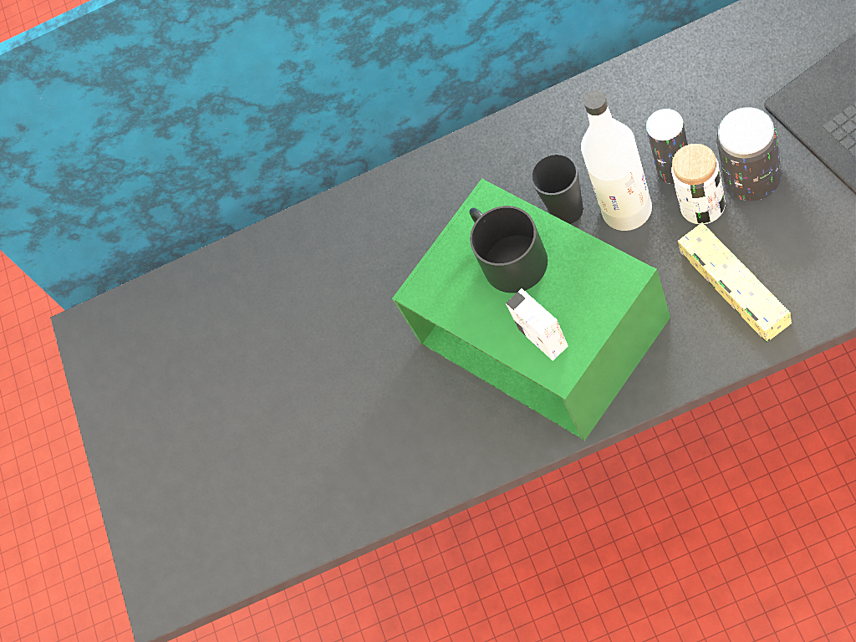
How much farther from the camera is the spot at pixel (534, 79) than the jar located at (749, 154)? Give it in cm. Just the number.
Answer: 40
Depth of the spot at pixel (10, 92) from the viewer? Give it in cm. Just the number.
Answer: 219
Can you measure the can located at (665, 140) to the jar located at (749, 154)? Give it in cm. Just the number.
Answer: 12
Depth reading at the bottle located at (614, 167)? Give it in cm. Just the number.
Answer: 217
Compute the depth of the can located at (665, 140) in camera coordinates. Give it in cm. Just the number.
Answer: 223
